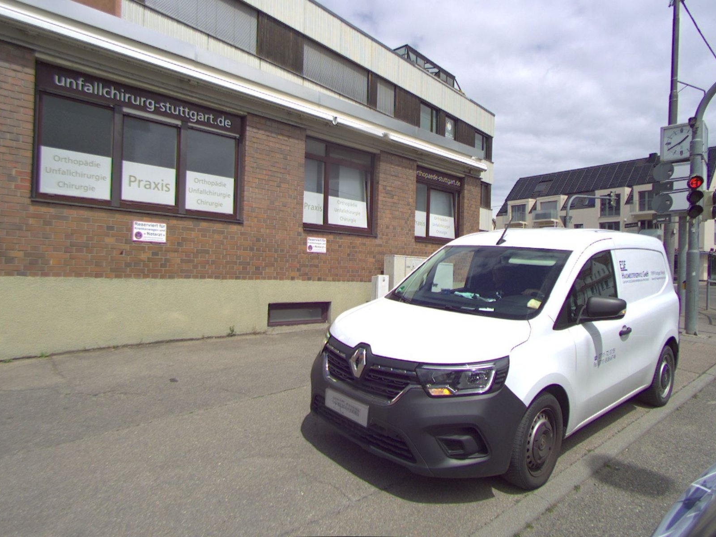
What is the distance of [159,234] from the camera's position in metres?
6.69

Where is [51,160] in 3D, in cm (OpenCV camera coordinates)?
(-414, -140, 590)

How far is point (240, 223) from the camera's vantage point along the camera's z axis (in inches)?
299

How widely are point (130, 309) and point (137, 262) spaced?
0.67 m

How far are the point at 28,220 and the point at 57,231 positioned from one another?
12.9 inches

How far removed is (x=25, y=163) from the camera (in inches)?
219

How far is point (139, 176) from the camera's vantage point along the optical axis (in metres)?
6.66

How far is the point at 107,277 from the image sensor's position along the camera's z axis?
245 inches

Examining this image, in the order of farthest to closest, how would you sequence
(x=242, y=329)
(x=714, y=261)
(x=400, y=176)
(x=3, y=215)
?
(x=714, y=261), (x=400, y=176), (x=242, y=329), (x=3, y=215)

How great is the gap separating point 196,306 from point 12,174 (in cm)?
294

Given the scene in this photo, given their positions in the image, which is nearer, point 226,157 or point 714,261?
point 226,157

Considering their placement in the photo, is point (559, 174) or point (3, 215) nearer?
point (3, 215)

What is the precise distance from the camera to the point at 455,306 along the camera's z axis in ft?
11.4

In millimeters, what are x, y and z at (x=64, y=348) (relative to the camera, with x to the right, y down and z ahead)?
(-3938, 1029, 5889)

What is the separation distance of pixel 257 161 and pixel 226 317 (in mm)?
2668

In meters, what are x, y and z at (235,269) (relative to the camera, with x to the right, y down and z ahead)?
(-2.08, 0.01, 7.52)

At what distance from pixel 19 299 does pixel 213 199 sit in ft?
9.91

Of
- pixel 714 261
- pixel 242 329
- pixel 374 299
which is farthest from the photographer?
pixel 714 261

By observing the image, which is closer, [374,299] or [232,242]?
[374,299]

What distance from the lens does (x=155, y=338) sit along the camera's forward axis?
668 centimetres

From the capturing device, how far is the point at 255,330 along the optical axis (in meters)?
7.79

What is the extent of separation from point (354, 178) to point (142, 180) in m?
4.55

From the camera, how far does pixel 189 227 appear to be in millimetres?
6997
